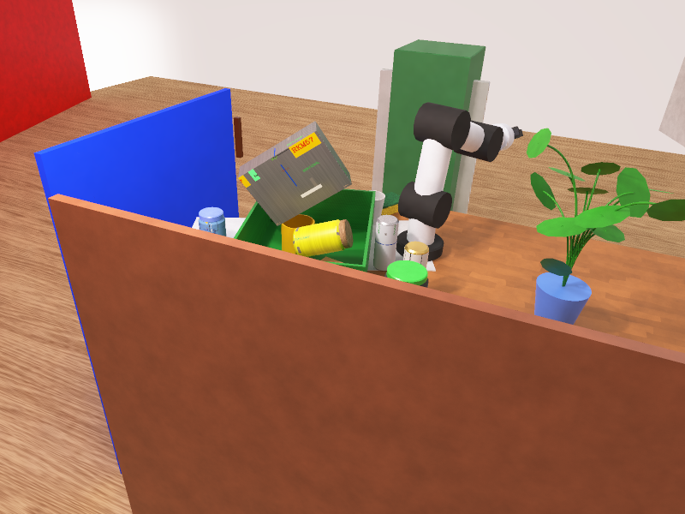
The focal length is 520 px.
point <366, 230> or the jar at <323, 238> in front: The jar at <323, 238>
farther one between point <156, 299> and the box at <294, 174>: The box at <294, 174>
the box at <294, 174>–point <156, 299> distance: 0.49 m
